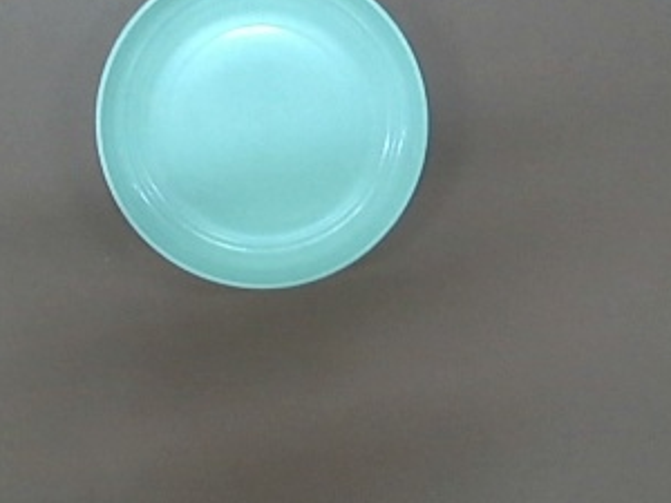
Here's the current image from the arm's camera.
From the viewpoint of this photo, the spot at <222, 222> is 544 millimeters away.
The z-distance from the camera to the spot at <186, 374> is 574 millimeters.
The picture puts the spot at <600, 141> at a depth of 565 millimeters.
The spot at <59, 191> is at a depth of 534 millimeters.
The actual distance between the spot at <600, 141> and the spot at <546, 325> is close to 126 millimeters.
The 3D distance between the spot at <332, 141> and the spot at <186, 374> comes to 182 millimeters.
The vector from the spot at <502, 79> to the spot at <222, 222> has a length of 196 millimeters.
